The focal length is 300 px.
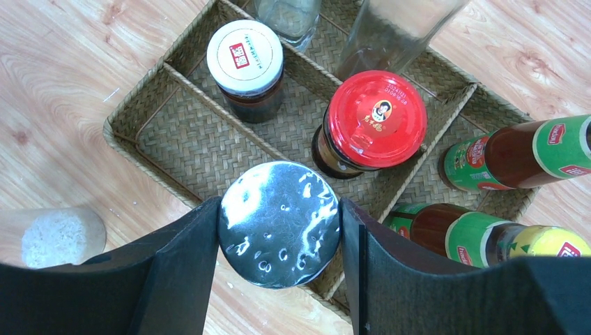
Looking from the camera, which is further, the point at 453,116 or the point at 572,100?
the point at 572,100

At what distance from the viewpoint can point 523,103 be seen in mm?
347

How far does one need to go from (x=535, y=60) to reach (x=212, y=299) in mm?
459

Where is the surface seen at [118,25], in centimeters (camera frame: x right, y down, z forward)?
(-19.9, -16.0, 33.9)

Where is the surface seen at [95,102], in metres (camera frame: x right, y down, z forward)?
(-0.218, -0.070, 0.328)

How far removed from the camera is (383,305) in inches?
2.84

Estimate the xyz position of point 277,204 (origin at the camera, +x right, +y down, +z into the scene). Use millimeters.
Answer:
(-7, 17, 132)

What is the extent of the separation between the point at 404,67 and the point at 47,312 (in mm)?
255

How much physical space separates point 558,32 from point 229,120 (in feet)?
1.33

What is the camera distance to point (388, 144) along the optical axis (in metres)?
0.19

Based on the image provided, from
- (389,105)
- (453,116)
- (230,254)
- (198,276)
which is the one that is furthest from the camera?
(453,116)

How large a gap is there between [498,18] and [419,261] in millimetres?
411

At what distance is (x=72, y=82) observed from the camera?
12.98 inches

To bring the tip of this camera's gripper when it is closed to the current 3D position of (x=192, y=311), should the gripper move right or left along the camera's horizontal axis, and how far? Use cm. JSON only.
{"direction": "left", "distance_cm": 2.8}

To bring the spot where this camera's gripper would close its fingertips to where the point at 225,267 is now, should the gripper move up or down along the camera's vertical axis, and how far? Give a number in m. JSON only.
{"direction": "down", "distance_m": 0.087}

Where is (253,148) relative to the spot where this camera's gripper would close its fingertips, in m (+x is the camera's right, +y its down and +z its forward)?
(-0.037, -0.039, 0.178)

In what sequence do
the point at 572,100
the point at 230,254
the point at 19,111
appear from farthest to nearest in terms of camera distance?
1. the point at 572,100
2. the point at 19,111
3. the point at 230,254

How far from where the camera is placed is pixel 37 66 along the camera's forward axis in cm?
33.0

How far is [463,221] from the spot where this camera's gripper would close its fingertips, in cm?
12.3

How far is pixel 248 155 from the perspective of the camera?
32.6 cm

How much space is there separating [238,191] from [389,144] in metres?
0.11

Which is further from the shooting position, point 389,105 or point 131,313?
point 389,105

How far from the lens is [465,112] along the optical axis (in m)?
0.33

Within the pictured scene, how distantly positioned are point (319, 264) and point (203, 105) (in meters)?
0.26

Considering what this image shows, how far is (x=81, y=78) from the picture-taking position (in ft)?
1.08

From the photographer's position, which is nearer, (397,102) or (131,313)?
(131,313)

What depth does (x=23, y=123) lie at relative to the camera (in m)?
0.32
